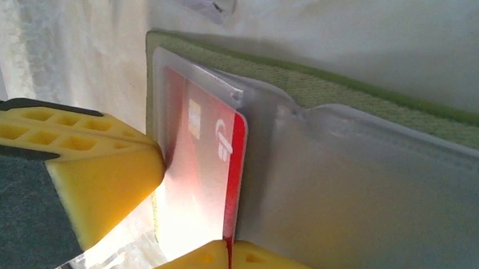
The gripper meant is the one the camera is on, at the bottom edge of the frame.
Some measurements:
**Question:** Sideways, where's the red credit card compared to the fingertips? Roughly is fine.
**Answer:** Left by 0.01 m.

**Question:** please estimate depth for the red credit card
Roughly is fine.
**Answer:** Approx. 0.12 m.

